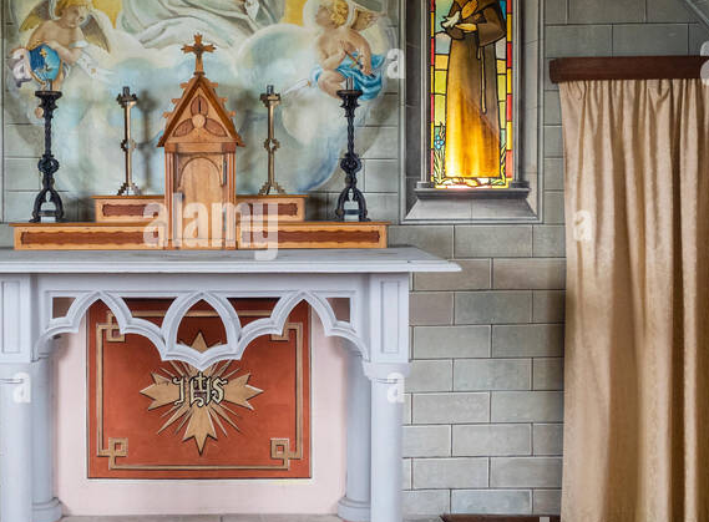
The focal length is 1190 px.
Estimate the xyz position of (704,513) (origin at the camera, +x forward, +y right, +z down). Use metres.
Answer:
(7.06, 1.98, 1.45)

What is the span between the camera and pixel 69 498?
22.3ft

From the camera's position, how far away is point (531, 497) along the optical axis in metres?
7.14

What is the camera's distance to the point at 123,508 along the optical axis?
6.85 m

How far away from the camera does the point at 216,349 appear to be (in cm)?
562

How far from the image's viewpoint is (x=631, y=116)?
6935 millimetres

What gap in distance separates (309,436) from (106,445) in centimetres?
119

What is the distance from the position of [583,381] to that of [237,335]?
2.26 m

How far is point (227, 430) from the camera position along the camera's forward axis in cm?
691

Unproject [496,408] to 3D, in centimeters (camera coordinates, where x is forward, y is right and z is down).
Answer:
(709, 82, 86)

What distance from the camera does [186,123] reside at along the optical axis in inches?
254

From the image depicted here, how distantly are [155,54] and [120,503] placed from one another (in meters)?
2.63

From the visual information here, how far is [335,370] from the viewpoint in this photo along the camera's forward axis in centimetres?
698

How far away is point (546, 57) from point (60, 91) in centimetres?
278

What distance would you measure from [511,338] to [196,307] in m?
1.85

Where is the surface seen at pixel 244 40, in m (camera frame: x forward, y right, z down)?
(6.81, -0.63, -1.26)

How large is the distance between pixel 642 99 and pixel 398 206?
1.48 m

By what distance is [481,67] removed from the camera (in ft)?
23.2
